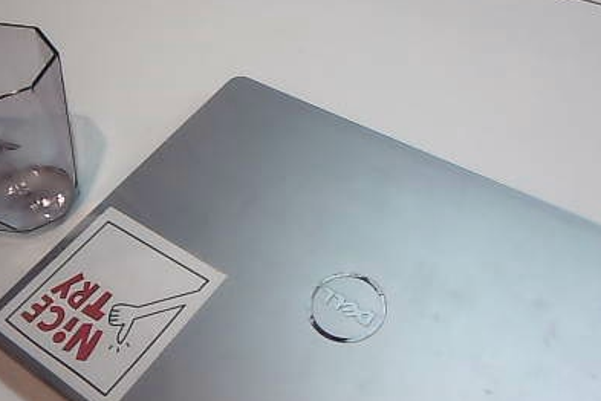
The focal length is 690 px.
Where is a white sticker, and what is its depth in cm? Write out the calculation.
Location: (121, 291)
Edges: (49, 367), (162, 238)
Span in pixels = √((162 − 49)² + (367 − 238)²) = 171 px
Actual span ≈ 8.9 cm
Distance from the camera = focal length × actual span / span in pixels = 690 × 8.9 / 171 = 35.9 cm
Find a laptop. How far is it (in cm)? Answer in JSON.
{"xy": [467, 375], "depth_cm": 32.8}
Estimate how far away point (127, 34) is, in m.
0.547
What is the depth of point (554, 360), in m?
0.329
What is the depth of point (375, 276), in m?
0.365
